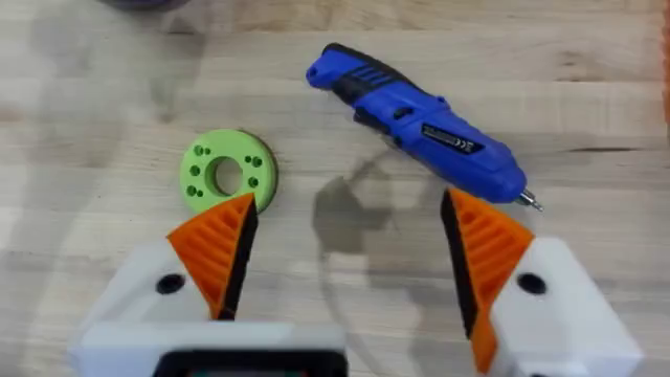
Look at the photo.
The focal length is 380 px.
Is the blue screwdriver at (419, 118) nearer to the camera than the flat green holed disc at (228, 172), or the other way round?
Comparing the flat green holed disc at (228, 172) and the blue screwdriver at (419, 118), the smaller distance from the camera belongs to the blue screwdriver.
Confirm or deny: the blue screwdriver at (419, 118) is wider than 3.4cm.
yes
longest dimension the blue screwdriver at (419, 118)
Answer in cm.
The length of the blue screwdriver at (419, 118) is about 22.4cm.
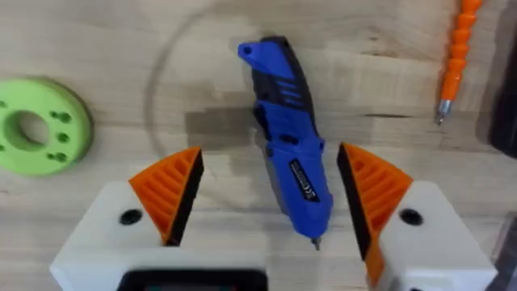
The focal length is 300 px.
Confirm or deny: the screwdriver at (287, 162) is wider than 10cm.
no
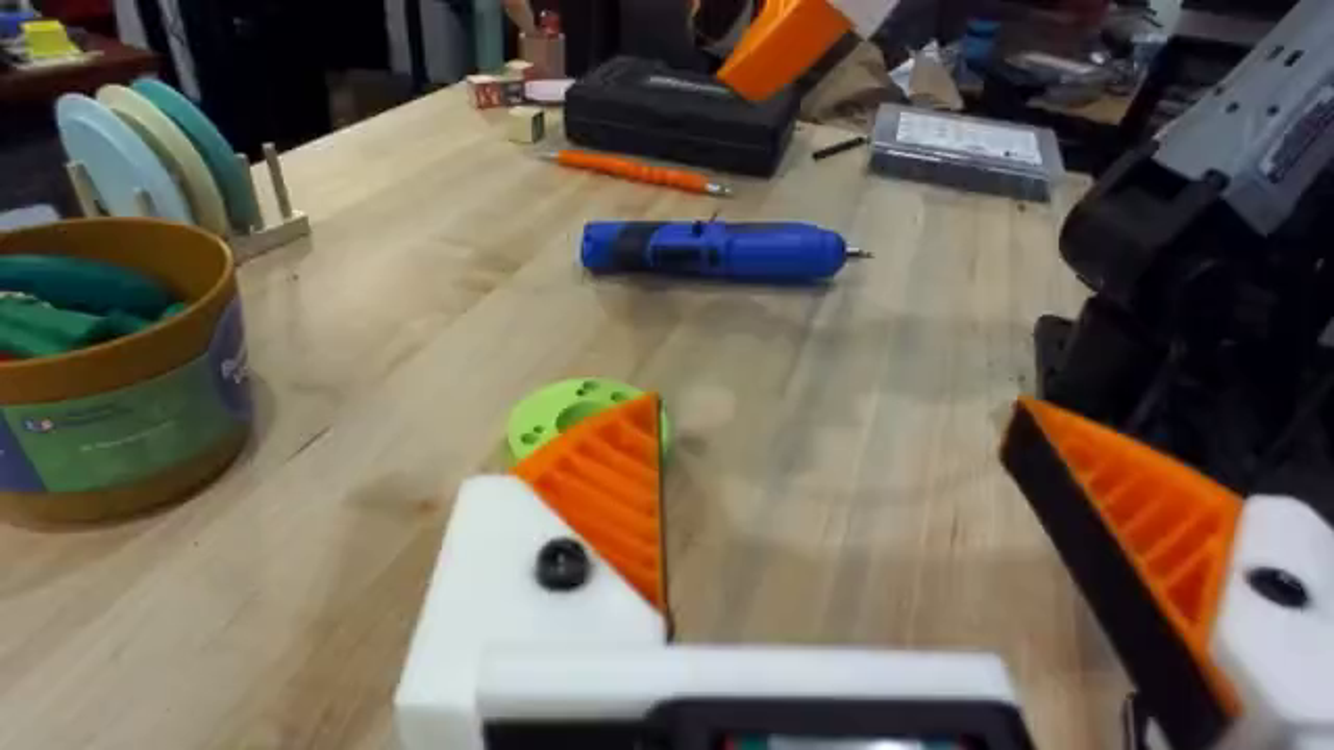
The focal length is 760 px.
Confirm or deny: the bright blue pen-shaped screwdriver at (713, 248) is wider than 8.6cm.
no
